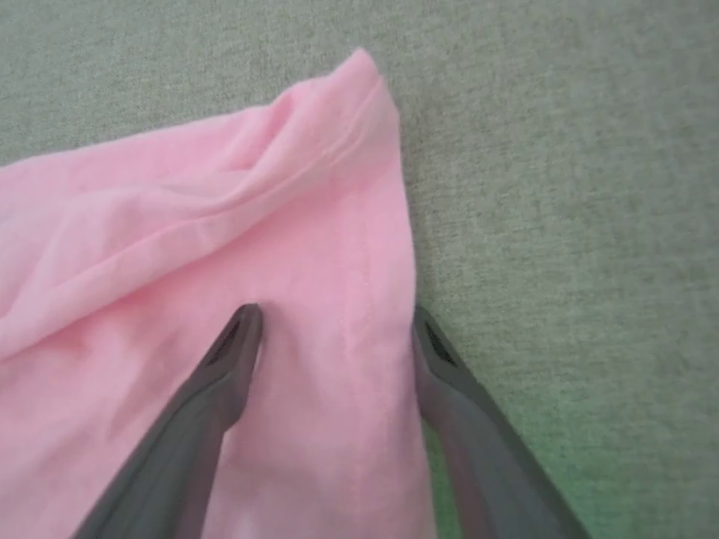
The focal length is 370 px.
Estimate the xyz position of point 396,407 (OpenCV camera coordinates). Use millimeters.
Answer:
(9, 33, 88)

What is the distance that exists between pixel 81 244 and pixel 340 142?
81 millimetres

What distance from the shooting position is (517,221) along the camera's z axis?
95 millimetres

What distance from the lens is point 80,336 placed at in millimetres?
104

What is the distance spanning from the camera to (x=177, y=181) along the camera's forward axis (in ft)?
0.353

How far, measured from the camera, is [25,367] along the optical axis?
0.342 feet

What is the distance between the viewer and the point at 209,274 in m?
0.104

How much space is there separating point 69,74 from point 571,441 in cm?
21.0

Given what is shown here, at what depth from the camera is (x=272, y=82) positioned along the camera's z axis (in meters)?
0.117

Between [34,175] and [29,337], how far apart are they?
6.1 centimetres

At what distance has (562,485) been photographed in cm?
8.4

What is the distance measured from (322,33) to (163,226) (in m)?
0.080

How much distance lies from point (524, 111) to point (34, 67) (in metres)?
0.195

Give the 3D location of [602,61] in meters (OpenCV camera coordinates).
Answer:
(0.065, -0.056, 0.101)

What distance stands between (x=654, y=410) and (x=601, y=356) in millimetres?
15

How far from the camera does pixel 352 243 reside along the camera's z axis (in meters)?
0.098

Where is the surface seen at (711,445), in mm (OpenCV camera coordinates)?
(76, 38, 80)

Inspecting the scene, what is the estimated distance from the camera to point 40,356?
104 mm

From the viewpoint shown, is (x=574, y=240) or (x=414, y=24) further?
(x=414, y=24)

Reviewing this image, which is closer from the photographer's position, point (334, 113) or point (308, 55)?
point (334, 113)
